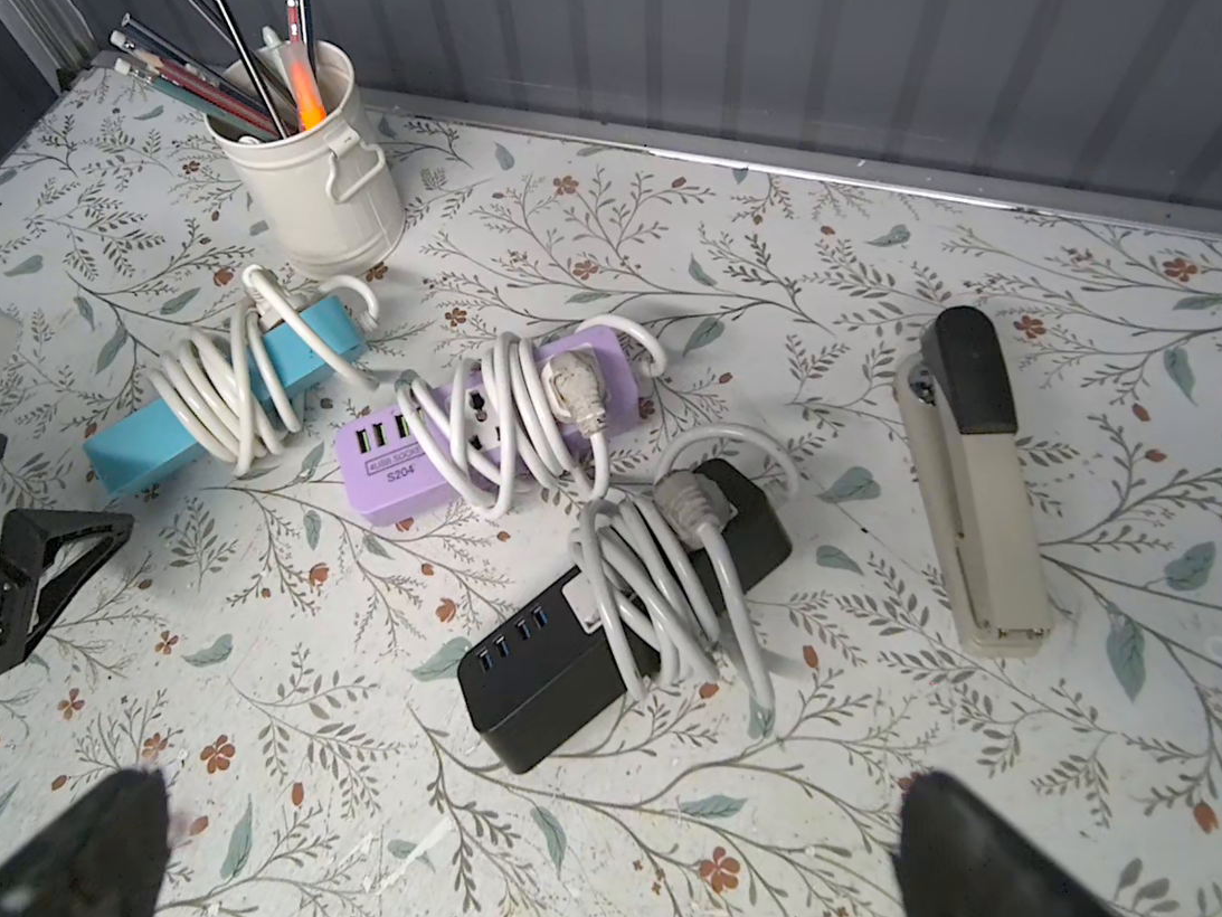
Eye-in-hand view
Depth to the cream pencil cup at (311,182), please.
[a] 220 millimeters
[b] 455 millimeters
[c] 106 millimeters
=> b
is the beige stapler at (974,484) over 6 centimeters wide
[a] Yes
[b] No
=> b
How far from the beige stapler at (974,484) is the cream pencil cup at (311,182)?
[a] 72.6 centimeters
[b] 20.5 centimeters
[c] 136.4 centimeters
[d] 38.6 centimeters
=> d
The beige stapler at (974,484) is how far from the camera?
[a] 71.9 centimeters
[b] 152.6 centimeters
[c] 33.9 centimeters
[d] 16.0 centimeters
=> c
